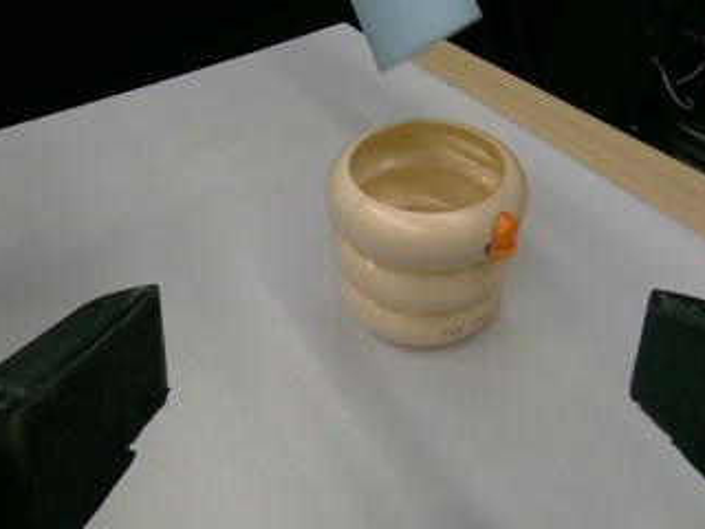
What's the as-the-crow-flies distance from the small orange knob at <503, 234> to the cup at <430, 225>?
A) 3 centimetres
B) 2 centimetres
-> A
What's the as-the-crow-flies distance from the spot at pixel <217, 320> to the spot at pixel <602, 351>?
A) 23 centimetres
B) 17 centimetres
-> A
What's the as-the-crow-flies distance from the spot at pixel <377, 325> to the spot at pixel <408, 457>?
A) 3 centimetres
B) 7 centimetres
C) 15 centimetres
-> B
What's the as-the-crow-flies distance from the spot at pixel <448, 137> to the spot at pixel <291, 318>?
A) 30 centimetres
B) 61 centimetres
C) 127 centimetres
D) 14 centimetres
-> D
